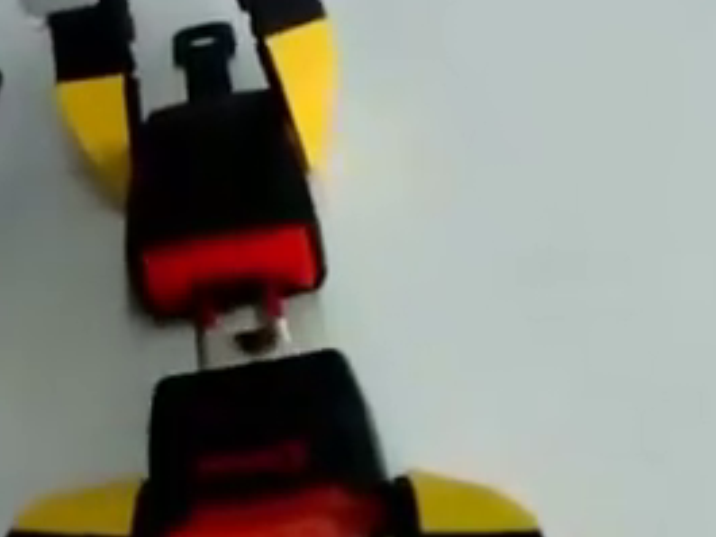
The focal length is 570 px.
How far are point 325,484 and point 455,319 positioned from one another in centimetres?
7.1

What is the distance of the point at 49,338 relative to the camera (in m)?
0.152

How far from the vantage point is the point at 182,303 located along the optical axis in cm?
14.8

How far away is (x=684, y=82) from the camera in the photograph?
0.780 feet

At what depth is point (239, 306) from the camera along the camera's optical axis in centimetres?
15.1

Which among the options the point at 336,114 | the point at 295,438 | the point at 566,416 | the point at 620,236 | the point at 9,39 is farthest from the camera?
the point at 9,39

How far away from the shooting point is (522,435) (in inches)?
5.62

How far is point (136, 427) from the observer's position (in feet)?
0.455

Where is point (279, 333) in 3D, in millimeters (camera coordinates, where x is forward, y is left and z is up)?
(152, 21, -18)

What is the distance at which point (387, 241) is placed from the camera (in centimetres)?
17.7

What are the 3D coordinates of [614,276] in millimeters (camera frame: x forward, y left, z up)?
(173, -84, -4)

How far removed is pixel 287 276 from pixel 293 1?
8.0 cm

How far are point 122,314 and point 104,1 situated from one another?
0.093 metres

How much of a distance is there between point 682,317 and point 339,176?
0.126 m

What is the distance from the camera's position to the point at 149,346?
153 mm

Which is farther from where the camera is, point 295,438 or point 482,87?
point 482,87

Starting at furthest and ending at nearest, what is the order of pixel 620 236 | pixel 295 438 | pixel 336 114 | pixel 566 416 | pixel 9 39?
pixel 9 39
pixel 336 114
pixel 620 236
pixel 566 416
pixel 295 438

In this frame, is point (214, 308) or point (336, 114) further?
point (336, 114)

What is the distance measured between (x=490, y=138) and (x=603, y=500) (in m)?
0.132

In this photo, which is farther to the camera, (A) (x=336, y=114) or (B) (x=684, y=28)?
(B) (x=684, y=28)

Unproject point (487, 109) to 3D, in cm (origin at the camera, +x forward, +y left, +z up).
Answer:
(21.6, -5.3, 6.2)

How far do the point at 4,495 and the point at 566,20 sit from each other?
310 mm

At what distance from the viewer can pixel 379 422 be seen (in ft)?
0.472
